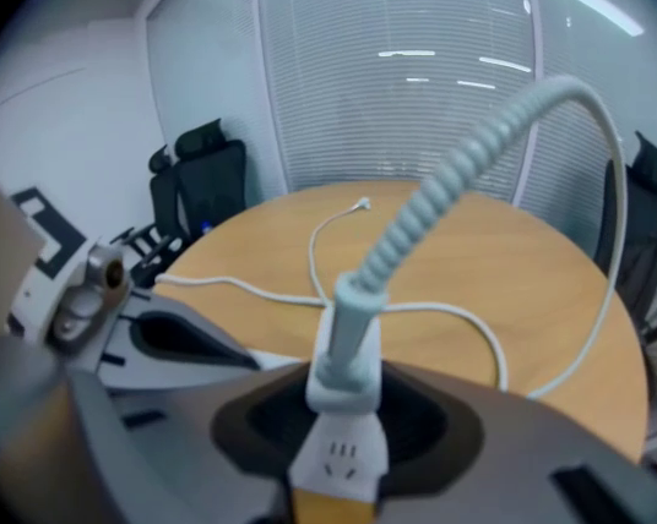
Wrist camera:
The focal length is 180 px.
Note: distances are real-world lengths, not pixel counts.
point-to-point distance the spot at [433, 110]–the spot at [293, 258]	0.719 metres.
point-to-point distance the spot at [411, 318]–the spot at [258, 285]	0.214 metres.
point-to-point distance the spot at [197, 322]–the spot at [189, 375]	0.042 metres.
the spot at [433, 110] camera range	0.502 metres.
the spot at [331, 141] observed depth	0.730 metres.
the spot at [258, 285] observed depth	0.267 metres.
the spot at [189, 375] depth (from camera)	0.083 metres.
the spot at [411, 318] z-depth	0.184 metres.
